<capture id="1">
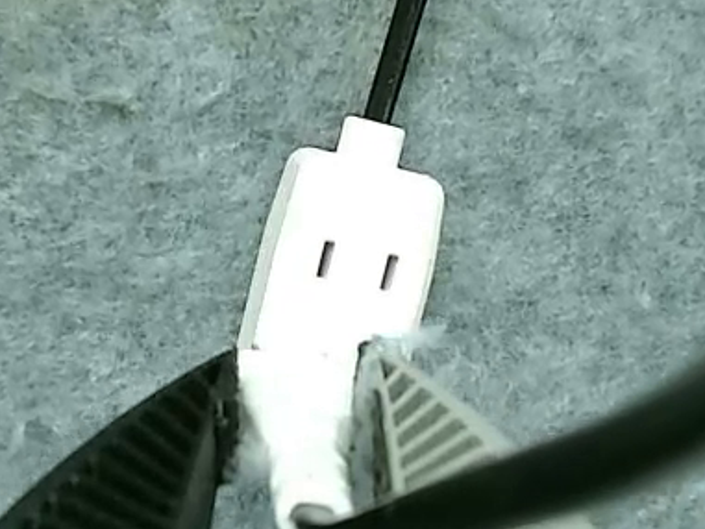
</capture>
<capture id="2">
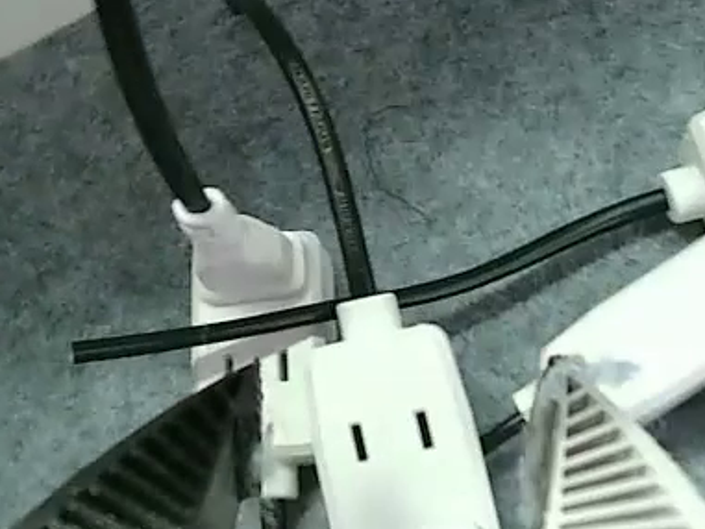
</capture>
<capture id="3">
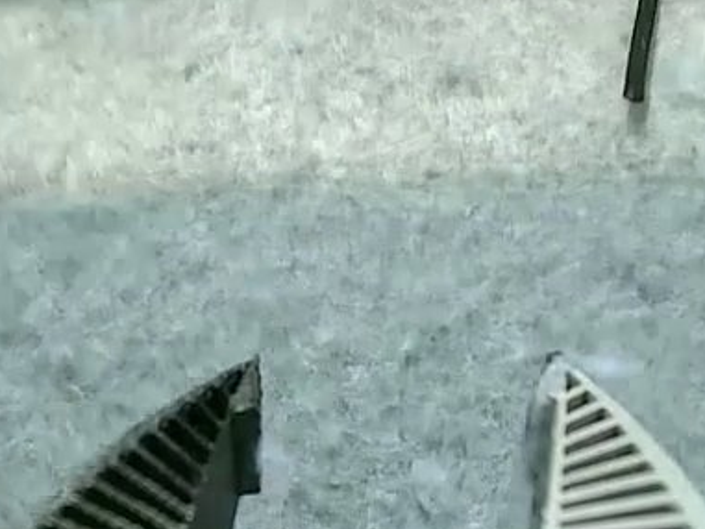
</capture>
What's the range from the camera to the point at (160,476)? ~4.0 inches
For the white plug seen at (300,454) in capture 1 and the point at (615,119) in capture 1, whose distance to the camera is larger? the point at (615,119) in capture 1
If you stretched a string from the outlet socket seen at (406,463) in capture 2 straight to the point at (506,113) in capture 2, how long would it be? ~3.9 inches
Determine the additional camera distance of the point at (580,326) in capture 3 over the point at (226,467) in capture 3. ~3.4 inches
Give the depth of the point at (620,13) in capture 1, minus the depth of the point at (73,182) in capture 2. -2.0 inches
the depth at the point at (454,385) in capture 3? ~7.8 inches
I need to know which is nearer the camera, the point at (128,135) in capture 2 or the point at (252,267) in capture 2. the point at (252,267) in capture 2
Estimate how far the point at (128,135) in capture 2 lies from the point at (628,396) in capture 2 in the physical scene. ~5.8 inches
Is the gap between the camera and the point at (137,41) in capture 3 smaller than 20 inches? yes
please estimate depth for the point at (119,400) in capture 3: ~8.0 inches
